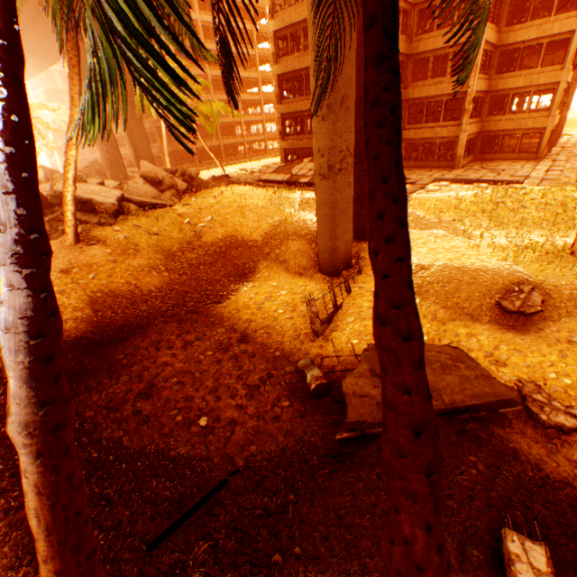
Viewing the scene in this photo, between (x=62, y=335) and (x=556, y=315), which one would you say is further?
(x=556, y=315)

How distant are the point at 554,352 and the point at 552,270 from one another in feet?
11.3

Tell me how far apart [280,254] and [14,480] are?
1222 cm

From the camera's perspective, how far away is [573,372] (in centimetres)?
724

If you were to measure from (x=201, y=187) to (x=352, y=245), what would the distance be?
13.4 m

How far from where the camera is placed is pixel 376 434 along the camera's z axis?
5688 millimetres

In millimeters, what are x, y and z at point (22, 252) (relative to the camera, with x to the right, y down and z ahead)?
(-2026, -272, 2201)

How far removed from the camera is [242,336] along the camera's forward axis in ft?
33.2

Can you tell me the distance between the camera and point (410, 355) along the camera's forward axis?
7.29 ft

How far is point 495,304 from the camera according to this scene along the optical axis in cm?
927

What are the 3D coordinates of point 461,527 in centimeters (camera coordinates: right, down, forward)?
(221, 306, 369)

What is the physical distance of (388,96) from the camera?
7.87 feet

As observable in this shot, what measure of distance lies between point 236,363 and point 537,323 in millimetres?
9280

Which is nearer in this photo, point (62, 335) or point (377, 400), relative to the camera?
point (62, 335)

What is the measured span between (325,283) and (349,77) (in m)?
7.82

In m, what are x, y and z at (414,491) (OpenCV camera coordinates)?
(0.90, 1.46, 2.07)

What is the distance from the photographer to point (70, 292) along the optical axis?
33.3 feet

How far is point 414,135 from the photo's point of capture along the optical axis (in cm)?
2519

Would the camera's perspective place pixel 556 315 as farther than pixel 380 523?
Yes

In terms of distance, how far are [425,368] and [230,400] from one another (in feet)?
16.1

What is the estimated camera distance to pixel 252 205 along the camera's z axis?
17.8 m

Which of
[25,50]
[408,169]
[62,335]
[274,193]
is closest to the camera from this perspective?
[62,335]

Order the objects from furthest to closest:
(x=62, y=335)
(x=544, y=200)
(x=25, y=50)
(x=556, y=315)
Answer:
(x=25, y=50), (x=544, y=200), (x=556, y=315), (x=62, y=335)
